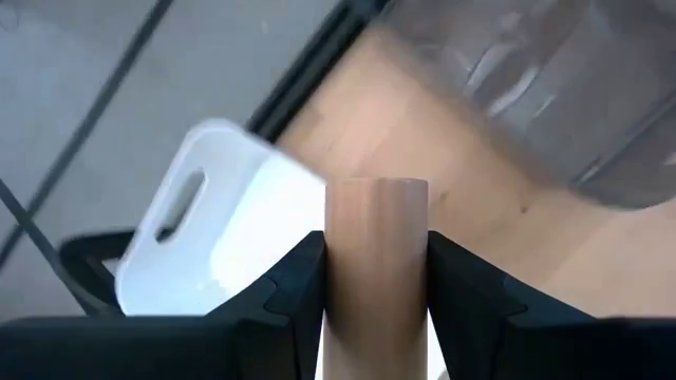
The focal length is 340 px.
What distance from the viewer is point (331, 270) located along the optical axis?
91 millimetres

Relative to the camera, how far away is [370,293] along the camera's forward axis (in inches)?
3.36

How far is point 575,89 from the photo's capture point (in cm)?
21.2

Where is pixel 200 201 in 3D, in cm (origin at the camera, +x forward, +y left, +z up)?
(23.8, 9.8, -0.5)

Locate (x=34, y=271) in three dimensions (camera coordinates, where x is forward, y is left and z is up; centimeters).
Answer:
(144.0, 130.4, -33.4)

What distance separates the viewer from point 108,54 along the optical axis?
1342 mm

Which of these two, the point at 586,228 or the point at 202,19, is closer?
the point at 586,228

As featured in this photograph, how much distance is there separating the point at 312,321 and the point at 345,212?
0.091 feet

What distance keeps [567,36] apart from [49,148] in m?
1.852

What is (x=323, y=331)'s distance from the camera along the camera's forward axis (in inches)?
3.71

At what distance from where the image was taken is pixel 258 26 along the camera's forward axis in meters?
1.132

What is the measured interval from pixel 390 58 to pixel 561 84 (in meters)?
0.112

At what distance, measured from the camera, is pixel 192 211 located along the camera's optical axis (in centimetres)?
23.8

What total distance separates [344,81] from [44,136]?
1.748 meters

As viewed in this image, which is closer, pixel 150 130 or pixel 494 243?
pixel 494 243

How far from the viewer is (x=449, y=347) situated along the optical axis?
0.268ft

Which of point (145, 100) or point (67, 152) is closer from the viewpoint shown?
point (145, 100)

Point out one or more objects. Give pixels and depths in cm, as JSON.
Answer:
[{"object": "pale cylinder block", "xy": [376, 268], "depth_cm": 8.5}]
